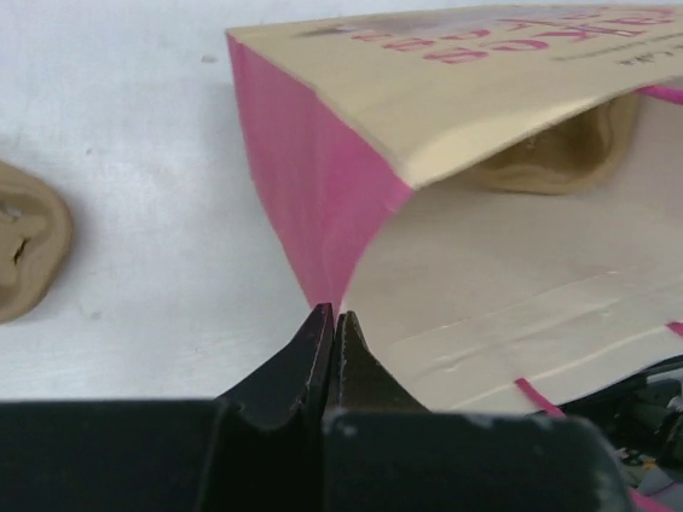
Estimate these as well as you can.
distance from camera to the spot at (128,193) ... 15.2 inches
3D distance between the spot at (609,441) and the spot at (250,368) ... 17.7 inches
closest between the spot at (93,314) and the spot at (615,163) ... the spot at (615,163)
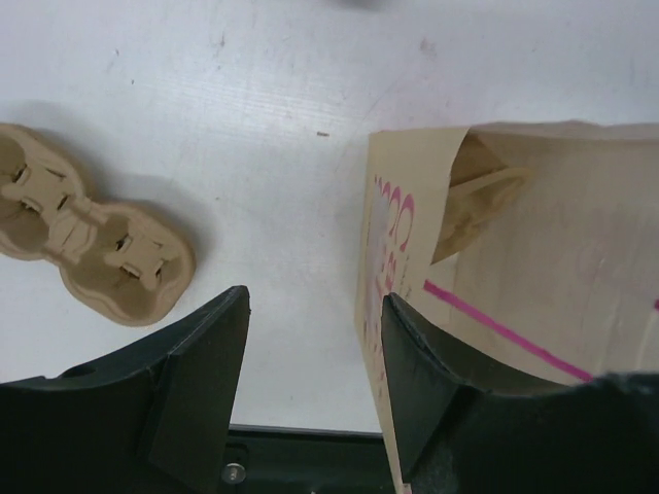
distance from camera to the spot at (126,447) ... 2.5 inches
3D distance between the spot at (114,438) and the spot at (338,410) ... 18.2 inches
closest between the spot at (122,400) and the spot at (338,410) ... the spot at (122,400)
